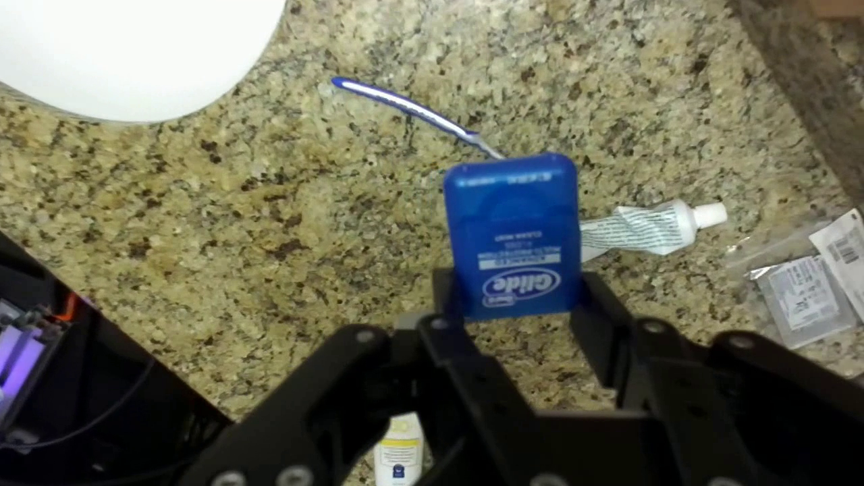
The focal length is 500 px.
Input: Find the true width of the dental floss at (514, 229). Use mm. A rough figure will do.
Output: The dental floss at (514, 229): about 41 millimetres.
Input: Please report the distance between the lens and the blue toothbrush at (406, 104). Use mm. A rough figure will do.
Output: It's about 363 millimetres away.
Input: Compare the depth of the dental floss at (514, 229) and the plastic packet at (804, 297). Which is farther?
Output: Looks like the plastic packet.
